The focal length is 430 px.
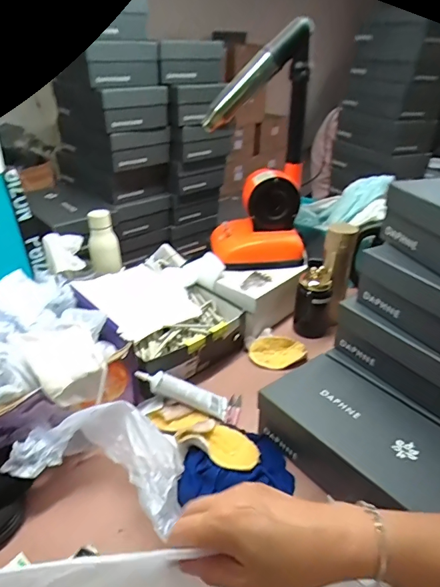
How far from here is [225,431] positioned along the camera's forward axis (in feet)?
2.296

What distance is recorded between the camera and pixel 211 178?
1.248 meters

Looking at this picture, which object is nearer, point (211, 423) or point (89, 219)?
point (211, 423)

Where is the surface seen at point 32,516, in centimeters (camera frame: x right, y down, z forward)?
(-26.6, 31.6, 61.3)

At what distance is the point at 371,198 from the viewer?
1.095 m

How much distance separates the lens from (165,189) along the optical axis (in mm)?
1230

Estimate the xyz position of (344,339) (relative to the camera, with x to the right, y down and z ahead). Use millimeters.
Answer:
(218, 81, 759)

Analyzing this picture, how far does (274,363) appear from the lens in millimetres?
891

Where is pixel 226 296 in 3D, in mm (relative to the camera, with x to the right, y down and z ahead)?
(14, 7, 948)

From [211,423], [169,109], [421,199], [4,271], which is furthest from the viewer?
[169,109]

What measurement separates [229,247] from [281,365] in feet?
1.064

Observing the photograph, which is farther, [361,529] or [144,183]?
[144,183]

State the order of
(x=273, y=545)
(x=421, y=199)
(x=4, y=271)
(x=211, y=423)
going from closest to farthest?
1. (x=273, y=545)
2. (x=421, y=199)
3. (x=211, y=423)
4. (x=4, y=271)

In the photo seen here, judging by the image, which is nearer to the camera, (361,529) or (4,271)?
(361,529)

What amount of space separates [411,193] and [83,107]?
0.800 meters

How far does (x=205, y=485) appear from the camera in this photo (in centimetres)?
64.1

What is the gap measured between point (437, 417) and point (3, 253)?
2.557ft

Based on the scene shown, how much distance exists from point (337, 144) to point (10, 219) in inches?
43.62

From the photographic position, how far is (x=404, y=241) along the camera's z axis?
2.208 feet

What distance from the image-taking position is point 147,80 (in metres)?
1.048

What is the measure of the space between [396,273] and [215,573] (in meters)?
0.490

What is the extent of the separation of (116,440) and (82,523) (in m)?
0.128

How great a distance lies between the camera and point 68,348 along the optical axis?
0.681 m
